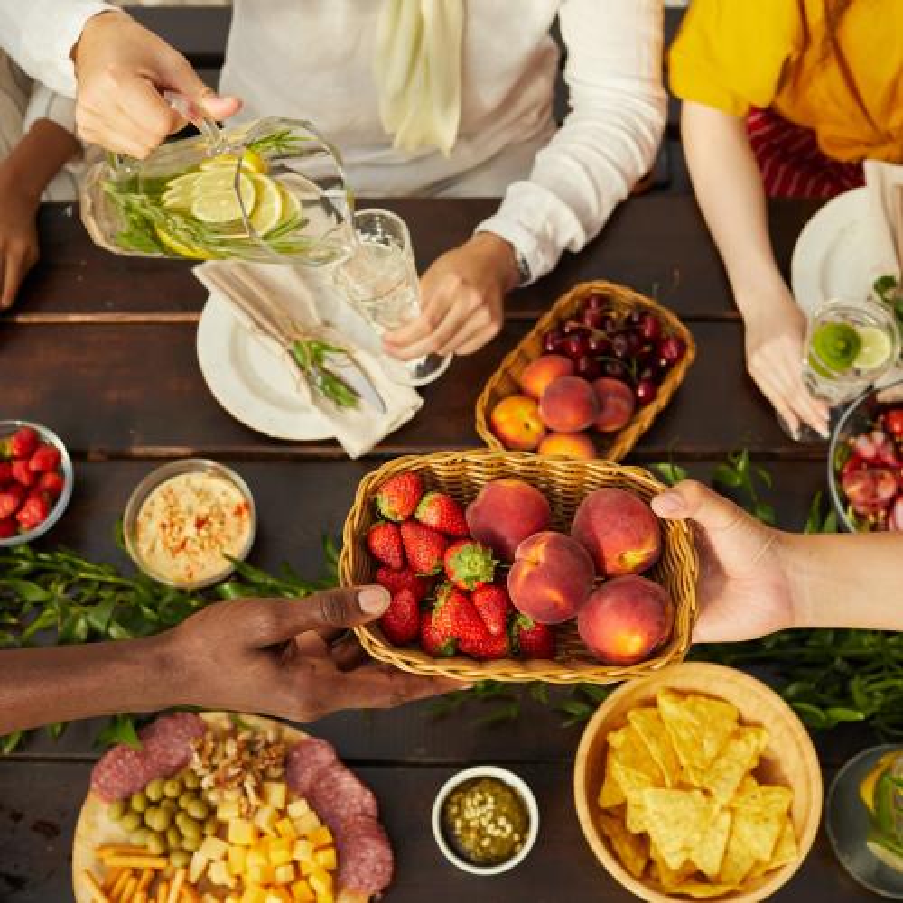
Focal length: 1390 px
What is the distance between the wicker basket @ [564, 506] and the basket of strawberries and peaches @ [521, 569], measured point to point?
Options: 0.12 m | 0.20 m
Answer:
0.12 m
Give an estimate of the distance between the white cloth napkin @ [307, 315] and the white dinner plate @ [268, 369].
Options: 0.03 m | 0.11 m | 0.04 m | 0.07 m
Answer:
0.07 m
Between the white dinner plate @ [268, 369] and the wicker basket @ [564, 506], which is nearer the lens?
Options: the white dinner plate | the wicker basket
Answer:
the wicker basket
